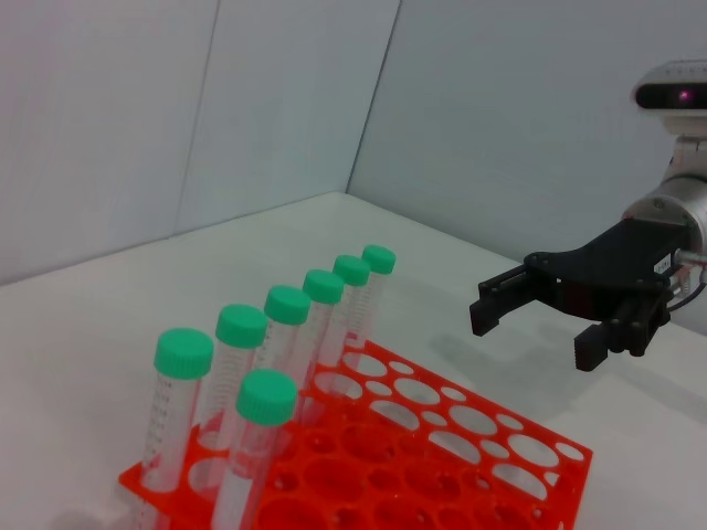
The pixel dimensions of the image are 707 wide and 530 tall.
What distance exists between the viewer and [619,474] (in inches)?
19.03

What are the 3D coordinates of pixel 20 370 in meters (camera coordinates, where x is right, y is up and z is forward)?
(-0.190, -0.060, 0.397)

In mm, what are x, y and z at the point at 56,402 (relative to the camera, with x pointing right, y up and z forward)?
(-162, -75, 380)

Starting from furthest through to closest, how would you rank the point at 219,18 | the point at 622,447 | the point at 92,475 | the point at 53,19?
the point at 219,18 → the point at 622,447 → the point at 53,19 → the point at 92,475

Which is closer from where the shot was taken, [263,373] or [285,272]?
[263,373]

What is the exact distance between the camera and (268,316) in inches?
12.19

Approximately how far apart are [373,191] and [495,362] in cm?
46.6

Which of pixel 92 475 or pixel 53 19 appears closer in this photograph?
pixel 92 475

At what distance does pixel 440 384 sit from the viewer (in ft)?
1.380

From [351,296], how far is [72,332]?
0.196 metres

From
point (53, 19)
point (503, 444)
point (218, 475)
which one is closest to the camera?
point (218, 475)

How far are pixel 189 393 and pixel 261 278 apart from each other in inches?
14.45

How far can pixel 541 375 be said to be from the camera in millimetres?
597

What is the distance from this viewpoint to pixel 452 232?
966 millimetres

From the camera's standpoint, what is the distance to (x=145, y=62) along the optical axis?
20.75 inches

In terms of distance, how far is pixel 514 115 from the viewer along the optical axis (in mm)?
900

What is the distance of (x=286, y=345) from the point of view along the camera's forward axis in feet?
1.038

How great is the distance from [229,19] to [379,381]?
0.373 metres

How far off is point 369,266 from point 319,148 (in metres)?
0.517

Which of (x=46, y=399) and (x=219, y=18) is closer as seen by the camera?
(x=46, y=399)

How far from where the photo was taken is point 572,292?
44.8cm

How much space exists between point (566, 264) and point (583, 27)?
508mm

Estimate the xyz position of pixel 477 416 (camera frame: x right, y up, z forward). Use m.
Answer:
(0.085, -0.096, 0.438)
